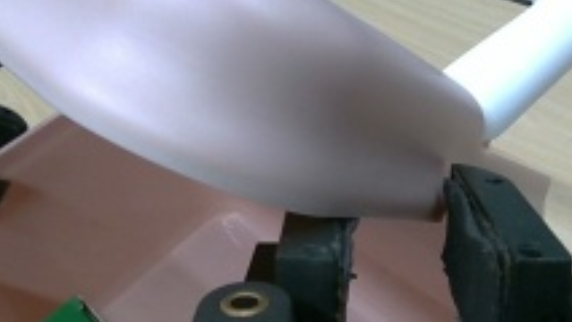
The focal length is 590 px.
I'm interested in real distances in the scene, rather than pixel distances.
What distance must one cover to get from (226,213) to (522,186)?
0.737ft

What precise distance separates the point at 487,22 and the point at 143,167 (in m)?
0.310

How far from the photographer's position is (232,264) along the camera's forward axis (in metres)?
0.358

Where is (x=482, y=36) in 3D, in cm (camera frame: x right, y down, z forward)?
(16.0, -10.2, 46.4)

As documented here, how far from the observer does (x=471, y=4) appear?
0.498 meters

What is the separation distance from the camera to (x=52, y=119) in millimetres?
283

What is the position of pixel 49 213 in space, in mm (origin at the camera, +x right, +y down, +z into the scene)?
(-116, 26, 303)

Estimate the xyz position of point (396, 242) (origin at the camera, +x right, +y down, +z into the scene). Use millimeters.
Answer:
(53, 39, 273)

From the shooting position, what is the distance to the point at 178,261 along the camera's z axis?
369 mm

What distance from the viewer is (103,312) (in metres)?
0.353

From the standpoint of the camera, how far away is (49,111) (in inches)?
20.12

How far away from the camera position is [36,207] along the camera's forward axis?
0.296 meters

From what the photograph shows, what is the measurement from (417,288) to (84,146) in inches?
7.08

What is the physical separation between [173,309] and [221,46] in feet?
0.981

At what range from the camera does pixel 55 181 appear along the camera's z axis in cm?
29.7

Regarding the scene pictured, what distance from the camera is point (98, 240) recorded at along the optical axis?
1.087 feet
